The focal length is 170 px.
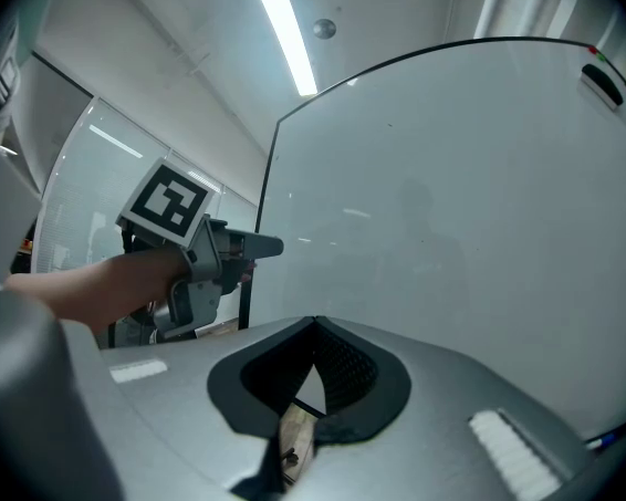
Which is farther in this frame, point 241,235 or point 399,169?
point 399,169

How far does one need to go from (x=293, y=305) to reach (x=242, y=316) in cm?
21.4

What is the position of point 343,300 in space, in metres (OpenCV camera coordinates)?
(0.056, 0.092, 0.301)

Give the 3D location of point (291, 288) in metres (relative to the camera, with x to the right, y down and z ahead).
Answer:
(-0.050, 0.088, 0.385)

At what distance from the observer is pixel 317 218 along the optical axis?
363mm

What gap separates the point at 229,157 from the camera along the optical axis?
2.385 m

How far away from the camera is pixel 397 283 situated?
0.246 m

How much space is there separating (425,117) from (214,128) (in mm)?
2928

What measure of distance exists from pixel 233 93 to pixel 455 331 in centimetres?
304.2

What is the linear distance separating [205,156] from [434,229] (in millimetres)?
2820

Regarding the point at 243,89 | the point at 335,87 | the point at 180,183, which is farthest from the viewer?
the point at 243,89

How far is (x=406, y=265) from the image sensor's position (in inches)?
9.50

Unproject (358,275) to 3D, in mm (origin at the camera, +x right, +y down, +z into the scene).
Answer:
(81, 46, 289)

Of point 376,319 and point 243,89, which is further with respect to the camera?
point 243,89

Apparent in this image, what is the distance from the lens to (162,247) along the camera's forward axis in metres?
0.128

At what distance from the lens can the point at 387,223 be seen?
0.267 metres

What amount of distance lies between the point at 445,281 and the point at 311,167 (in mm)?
379

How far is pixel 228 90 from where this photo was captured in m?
1.578

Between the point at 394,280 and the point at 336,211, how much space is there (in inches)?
6.82

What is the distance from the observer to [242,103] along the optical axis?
1.824 meters

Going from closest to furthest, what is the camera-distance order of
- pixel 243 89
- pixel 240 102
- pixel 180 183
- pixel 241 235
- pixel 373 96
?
1. pixel 180 183
2. pixel 241 235
3. pixel 373 96
4. pixel 243 89
5. pixel 240 102

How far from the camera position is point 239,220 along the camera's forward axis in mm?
2897
